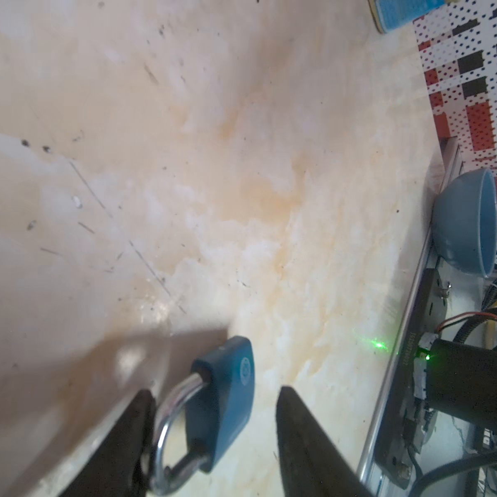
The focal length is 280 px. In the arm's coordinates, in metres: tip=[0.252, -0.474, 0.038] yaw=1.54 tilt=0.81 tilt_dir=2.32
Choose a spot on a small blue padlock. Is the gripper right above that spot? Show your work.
Small blue padlock: pixel (214, 394)
Where the gripper would land: (198, 398)
Gap right in the image: about 0.005 m
Gap up in the image: about 0.001 m
Image right, in the arm's axes = (cos(yaw), sin(yaw)) = (cos(1.54), sin(1.54)) = (0.031, 1.000)
Image up, in the arm's axes = (-sin(yaw), cos(yaw)) = (-1.000, 0.031)
Move = gap right * image right + gap up * image up = 0.005 * (0.031, 1.000) + 0.001 * (-1.000, 0.031) = (-0.001, 0.005) m
New position = tip + move = (0.252, -0.474) + (-0.001, 0.005) = (0.251, -0.469) m
Distance to move = sqrt((-0.001)^2 + 0.005^2) = 0.005 m
Lined up (within 0.02 m)? 0.005 < 0.02, so yes
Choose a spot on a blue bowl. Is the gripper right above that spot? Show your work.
Blue bowl: pixel (465, 206)
Where the gripper would land: (198, 398)
Gap right in the image: about 0.325 m
Gap up in the image: about 0.104 m
Image right, in the arm's axes = (cos(yaw), sin(yaw)) = (cos(1.54), sin(1.54)) = (0.031, 1.000)
Image up, in the arm's axes = (-sin(yaw), cos(yaw)) = (-1.000, 0.031)
Move = gap right * image right + gap up * image up = 0.325 * (0.031, 1.000) + 0.104 * (-1.000, 0.031) = (-0.094, 0.328) m
New position = tip + move = (0.252, -0.474) + (-0.094, 0.328) = (0.158, -0.146) m
Distance to move = sqrt((-0.094)^2 + 0.328^2) = 0.341 m
Lined up (within 0.02 m)? 0.341 >= 0.02, so no
